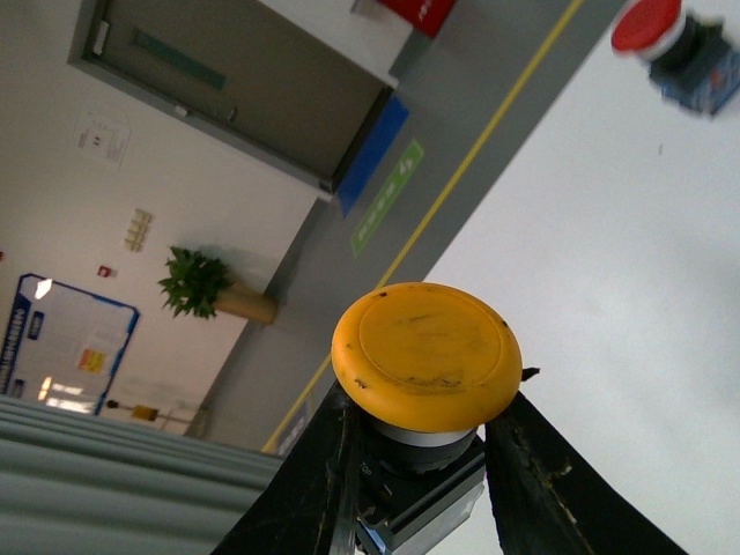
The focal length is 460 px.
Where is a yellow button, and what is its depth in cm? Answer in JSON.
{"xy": [427, 353], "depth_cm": 8.3}
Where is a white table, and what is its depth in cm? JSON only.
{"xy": [612, 289], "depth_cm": 29.6}
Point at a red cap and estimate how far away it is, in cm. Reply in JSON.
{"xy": [648, 23], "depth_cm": 24.5}
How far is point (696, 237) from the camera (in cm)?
26.0
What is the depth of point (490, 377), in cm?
8.0
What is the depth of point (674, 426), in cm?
23.5
